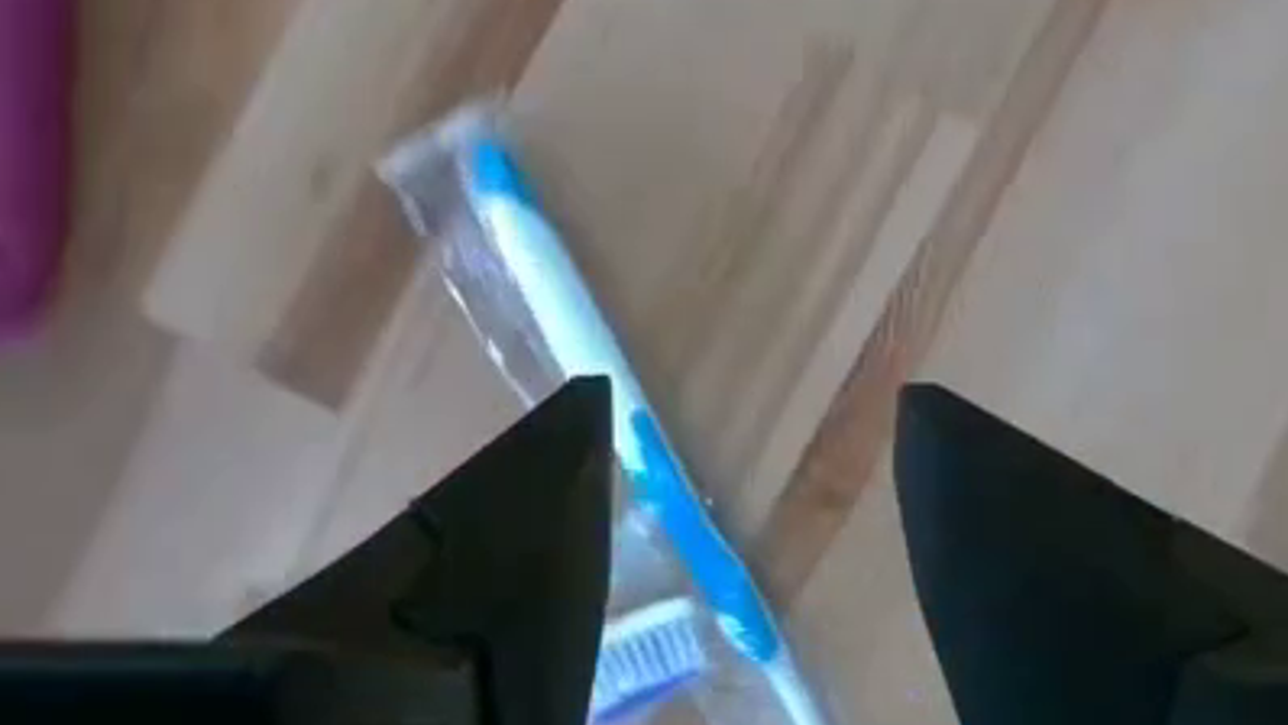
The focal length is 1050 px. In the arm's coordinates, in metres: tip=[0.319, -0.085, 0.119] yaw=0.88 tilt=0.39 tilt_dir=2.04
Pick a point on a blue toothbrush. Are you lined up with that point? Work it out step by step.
Blue toothbrush: at (558, 331)
Going straight down, the gripper lands at: (615, 354)
Error right in the picture ~ -0.012 m
Error up in the picture ~ 0.005 m
Picture right, in the arm's axes = (cos(yaw), sin(yaw)) = (cos(0.88), sin(0.88)) = (0.637, 0.771)
Picture up, in the arm's axes = (-sin(yaw), cos(yaw)) = (-0.771, 0.637)
Move = error right * picture right + error up * picture up = -0.012 * (0.637, 0.771) + 0.005 * (-0.771, 0.637) = (-0.011, -0.006) m
Goal = tip + move = (0.319, -0.085) + (-0.011, -0.006) = (0.308, -0.091) m
Distance to move = sqrt((-0.011)**2 + (-0.006)**2) = 0.013 m
Lined up (within 0.02 m)? 0.013 < 0.02, so yes
